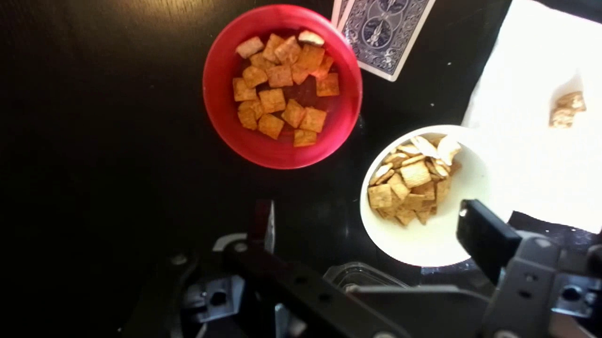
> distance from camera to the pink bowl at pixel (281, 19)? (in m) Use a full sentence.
From the lens, the pink bowl at pixel (281, 19) is about 0.262 metres away.
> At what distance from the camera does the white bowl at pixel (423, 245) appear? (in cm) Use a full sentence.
The white bowl at pixel (423, 245) appears at a camera distance of 28.9 centimetres.
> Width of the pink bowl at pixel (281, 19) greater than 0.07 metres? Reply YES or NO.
YES
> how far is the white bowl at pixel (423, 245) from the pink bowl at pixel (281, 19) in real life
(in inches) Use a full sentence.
distance from the pink bowl at pixel (281, 19) to the white bowl at pixel (423, 245) is roughly 8.5 inches
